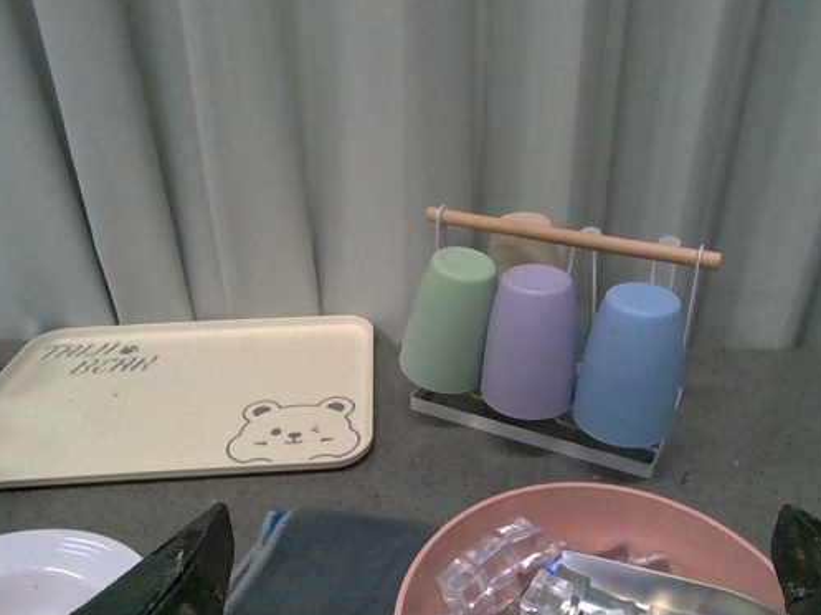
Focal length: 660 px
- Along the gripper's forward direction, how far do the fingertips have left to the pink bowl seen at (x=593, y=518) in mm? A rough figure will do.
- 220mm
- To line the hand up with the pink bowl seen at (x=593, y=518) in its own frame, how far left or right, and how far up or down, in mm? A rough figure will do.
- right 85mm, down 200mm
